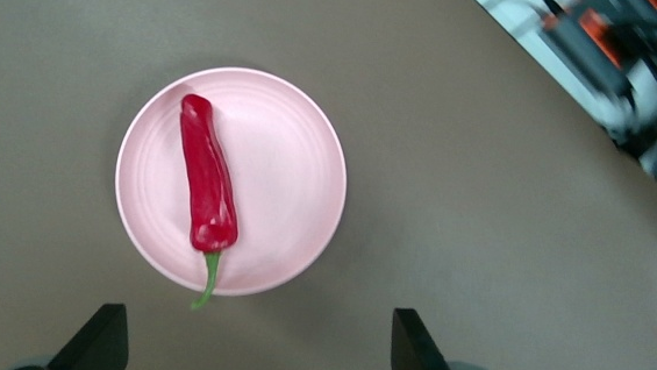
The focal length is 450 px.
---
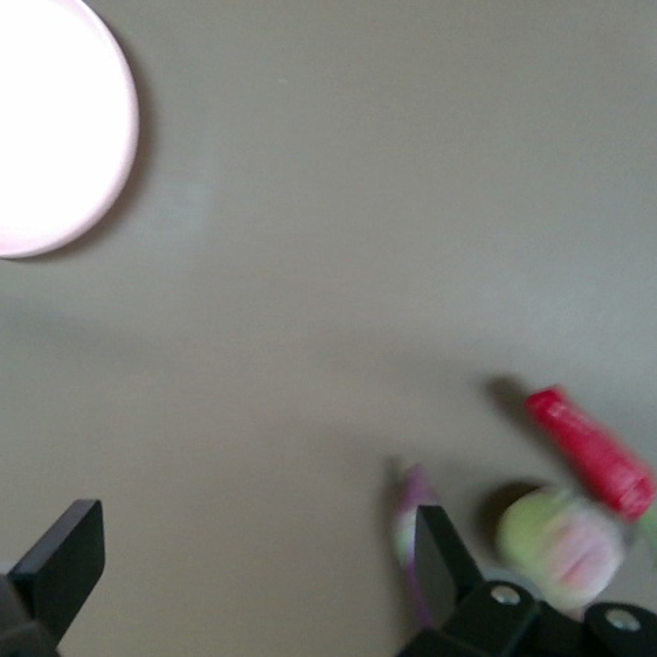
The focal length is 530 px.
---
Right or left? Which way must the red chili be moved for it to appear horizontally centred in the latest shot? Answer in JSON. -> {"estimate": "left"}
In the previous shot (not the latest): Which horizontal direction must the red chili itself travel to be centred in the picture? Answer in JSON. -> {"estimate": "right"}
